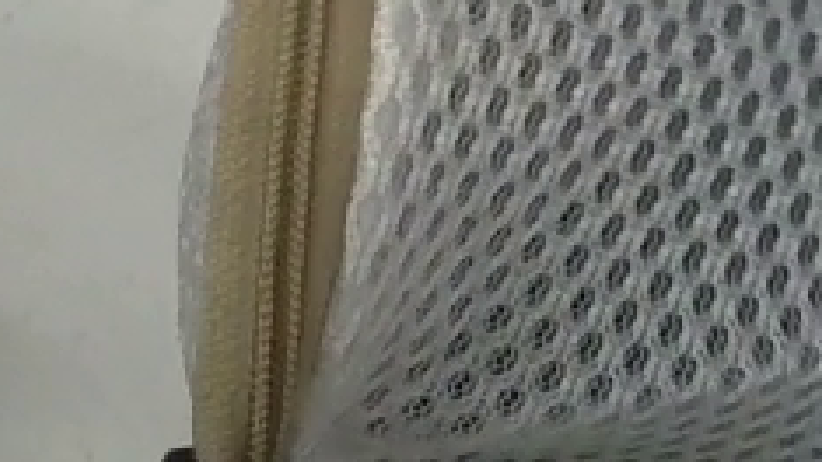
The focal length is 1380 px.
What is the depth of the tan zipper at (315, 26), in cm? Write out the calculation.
Actual size ≈ 1.3 cm
Opposite edges: (227, 15), (370, 33)
Apparent size = √((370 − 227)² + (33 − 15)²) = 144 px
Distance = focal length × actual size ÷ apparent size = 1380 × 1.3 ÷ 144 = 12.5 cm
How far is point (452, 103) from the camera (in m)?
0.126
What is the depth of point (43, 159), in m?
0.344
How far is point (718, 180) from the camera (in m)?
0.138
